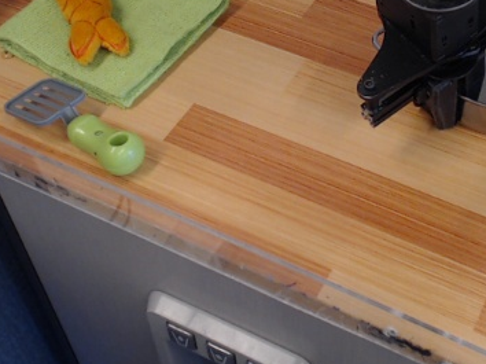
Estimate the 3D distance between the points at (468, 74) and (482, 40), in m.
0.02
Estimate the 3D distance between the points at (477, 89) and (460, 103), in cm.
1.8
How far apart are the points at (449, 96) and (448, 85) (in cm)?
1.1
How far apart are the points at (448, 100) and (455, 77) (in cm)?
2.1
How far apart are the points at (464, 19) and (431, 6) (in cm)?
3.3
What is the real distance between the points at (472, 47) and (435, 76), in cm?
2.5
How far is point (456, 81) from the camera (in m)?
0.45
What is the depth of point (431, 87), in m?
0.41
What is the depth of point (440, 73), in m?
0.42
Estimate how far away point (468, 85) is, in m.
0.43
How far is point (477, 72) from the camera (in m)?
0.43
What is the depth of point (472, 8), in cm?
38.9
